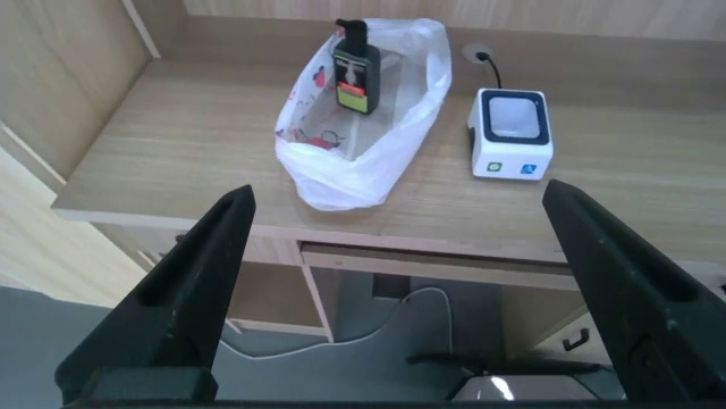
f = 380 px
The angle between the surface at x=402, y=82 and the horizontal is 12 degrees.
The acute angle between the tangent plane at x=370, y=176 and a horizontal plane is 85 degrees.
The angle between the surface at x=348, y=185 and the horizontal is 82 degrees.
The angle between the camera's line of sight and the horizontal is 55 degrees.
